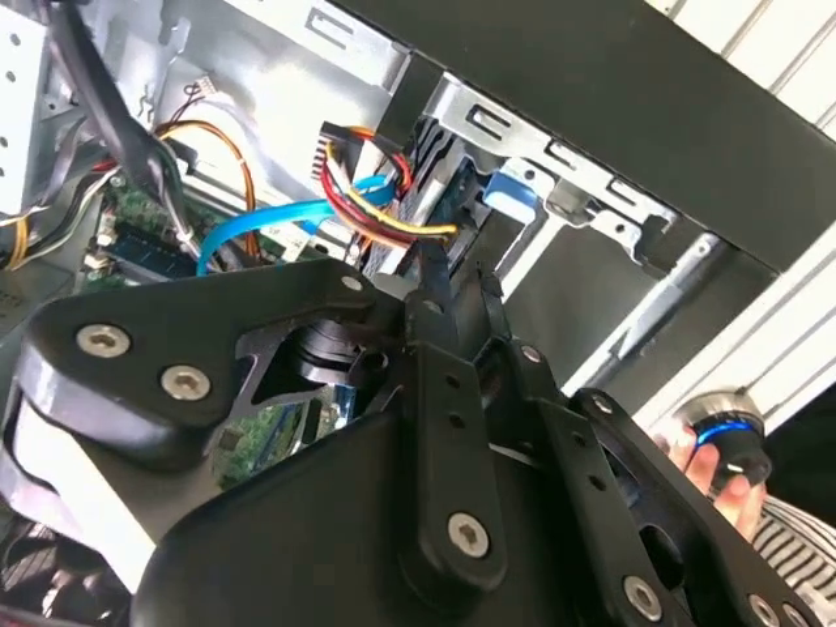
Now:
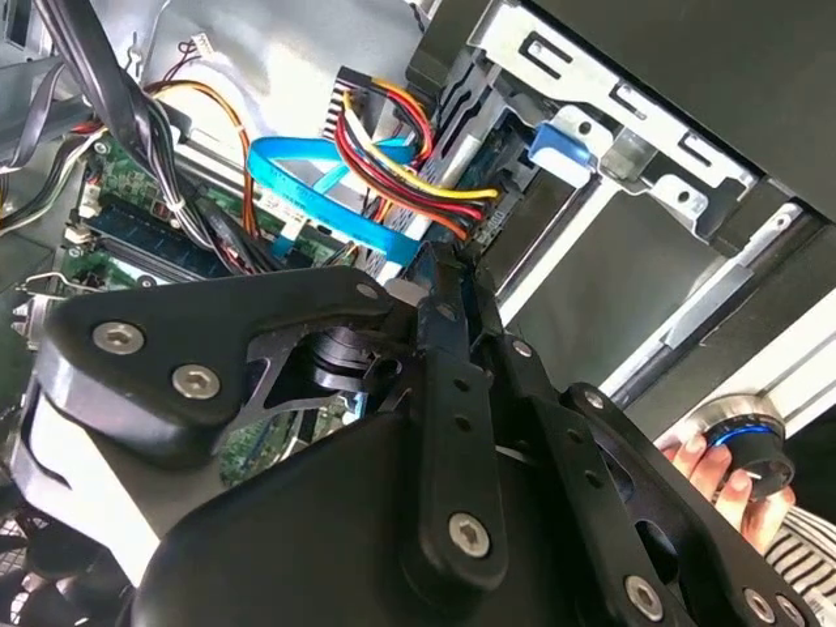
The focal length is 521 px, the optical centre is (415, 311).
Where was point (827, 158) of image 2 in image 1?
[730, 198]
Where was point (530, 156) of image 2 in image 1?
[484, 198]
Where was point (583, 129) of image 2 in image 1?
[528, 176]
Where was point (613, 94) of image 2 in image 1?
[547, 150]
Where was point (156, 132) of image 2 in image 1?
[166, 172]
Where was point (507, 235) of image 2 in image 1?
[471, 263]
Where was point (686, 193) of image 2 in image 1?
[622, 226]
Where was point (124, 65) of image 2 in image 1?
[137, 115]
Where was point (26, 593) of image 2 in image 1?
[56, 589]
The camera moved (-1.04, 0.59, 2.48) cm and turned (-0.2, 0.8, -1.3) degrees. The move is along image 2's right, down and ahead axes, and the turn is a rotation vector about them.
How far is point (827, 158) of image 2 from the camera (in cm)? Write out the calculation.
Same point in image 1: (730, 198)
Lens distortion: small
Corrected for the turn = (730, 198) rotated by (0.2, -0.8, 1.3) degrees = (723, 204)
Shift in x = 723 − 827 = -104 px
Pixels from centre = 723 − 415 = 308 px
Depth = (focal length × move right − pixels from centre × move ahead) / shift = (521 × (-1.04) − 308 × 2.48) / (-104) = (-541.84 − 763.84) / (-104) = -1305.68 / (-104) = 12.6 cm
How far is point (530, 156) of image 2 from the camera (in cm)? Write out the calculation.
Same point in image 1: (484, 198)
Lens distortion: small
Corrected for the turn = (484, 198) rotated by (0.2, -0.8, 1.3) degrees = (479, 198)
Shift in x = 479 − 530 = -51 px
Pixels from centre = 479 − 415 = 64 px
Depth = (focal length × move right − pixels from centre × move ahead) / shift = (521 × (-1.04) − 64 × 2.48) / (-51) = (-541.84 − 158.72) / (-51) = -700.56 / (-51) = 13.7 cm
